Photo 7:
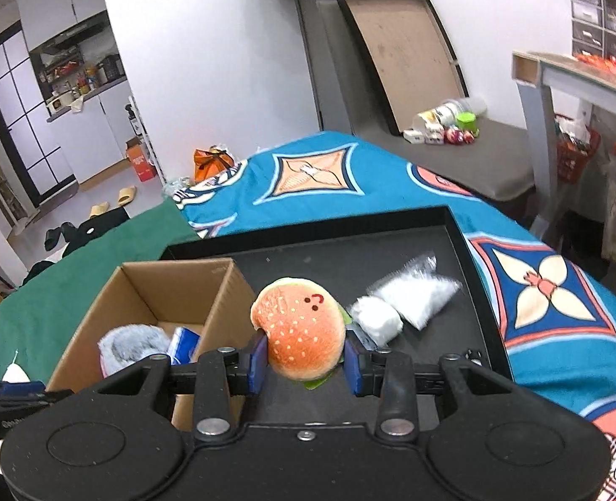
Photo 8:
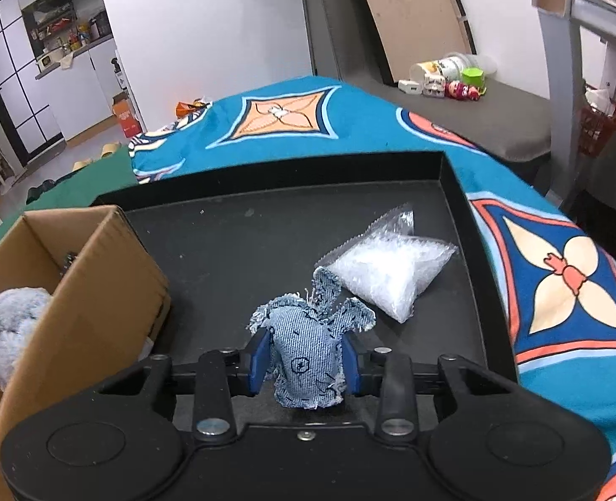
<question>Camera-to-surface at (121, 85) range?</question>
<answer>136.4 cm</answer>
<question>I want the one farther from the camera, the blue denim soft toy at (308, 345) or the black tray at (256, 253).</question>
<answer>The black tray</answer>
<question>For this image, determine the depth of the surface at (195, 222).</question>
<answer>30.8 cm</answer>
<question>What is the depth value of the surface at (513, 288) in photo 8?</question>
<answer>20.0 cm</answer>
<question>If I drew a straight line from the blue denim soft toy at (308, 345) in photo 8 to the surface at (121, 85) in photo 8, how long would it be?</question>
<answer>189.6 cm</answer>
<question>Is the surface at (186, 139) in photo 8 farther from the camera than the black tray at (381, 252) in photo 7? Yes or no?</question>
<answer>Yes</answer>
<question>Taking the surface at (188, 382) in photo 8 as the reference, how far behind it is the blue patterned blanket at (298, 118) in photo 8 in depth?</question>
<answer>35.9 cm</answer>
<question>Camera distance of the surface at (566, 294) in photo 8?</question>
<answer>18.6 cm</answer>
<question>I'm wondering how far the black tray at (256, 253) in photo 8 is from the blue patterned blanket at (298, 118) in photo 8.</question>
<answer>27.1 cm</answer>
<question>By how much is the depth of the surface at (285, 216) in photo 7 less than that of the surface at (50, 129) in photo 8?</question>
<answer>162.0 cm</answer>
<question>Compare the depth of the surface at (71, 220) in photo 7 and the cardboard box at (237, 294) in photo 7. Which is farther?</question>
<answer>The surface at (71, 220) in photo 7</answer>
